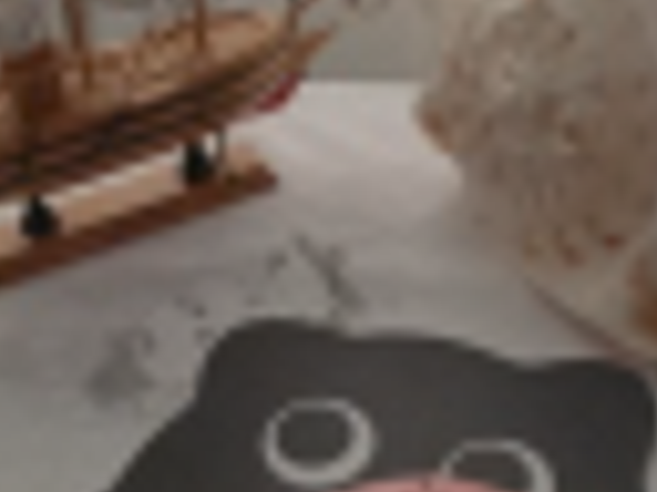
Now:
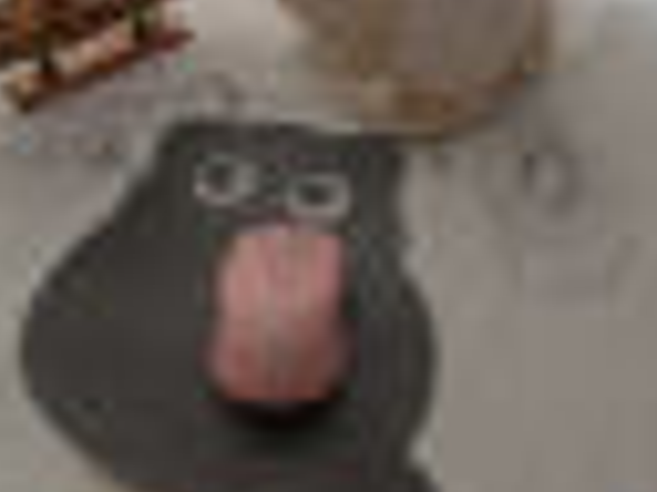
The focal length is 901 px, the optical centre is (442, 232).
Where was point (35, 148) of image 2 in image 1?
[3, 350]
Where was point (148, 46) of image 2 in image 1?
[206, 192]
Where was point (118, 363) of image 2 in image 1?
out of view
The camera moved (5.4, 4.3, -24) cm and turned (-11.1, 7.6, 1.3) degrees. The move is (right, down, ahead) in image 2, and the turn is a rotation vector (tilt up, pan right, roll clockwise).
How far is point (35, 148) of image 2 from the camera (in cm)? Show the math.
In image 1: (3, 350)
Lens distortion: too large to triangulate
Estimated depth ≈ 52.5 cm
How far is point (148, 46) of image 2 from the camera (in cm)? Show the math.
In image 1: (206, 192)
Lens distortion: too large to triangulate
Estimated depth ≈ 58.8 cm
